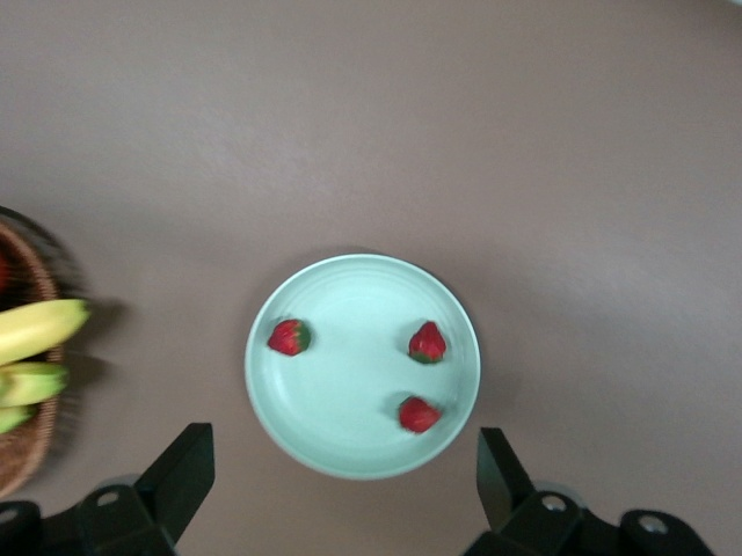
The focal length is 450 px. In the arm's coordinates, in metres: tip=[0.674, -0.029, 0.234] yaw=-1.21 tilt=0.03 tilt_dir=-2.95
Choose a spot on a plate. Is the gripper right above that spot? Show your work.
Plate: pixel (348, 393)
Where the gripper would land: (364, 323)
Gap right in the picture ≈ -0.016 m
Gap up in the picture ≈ -0.066 m
Picture right, in the arm's axes = (cos(yaw), sin(yaw)) = (cos(-1.21), sin(-1.21)) = (0.353, -0.936)
Picture up, in the arm's axes = (-sin(yaw), cos(yaw)) = (0.936, 0.353)
Move = gap right · picture right + gap up · picture up = -0.016 · (0.353, -0.936) + (-0.066) · (0.936, 0.353) = (-0.067, -0.008) m
New position = tip + move = (0.674, -0.029) + (-0.067, -0.008) = (0.607, -0.037) m
Length of the move = √((-0.067)² + (-0.008)²) = 0.067 m
Lined up (within 0.02 m)? 0.067 ≥ 0.02, so no
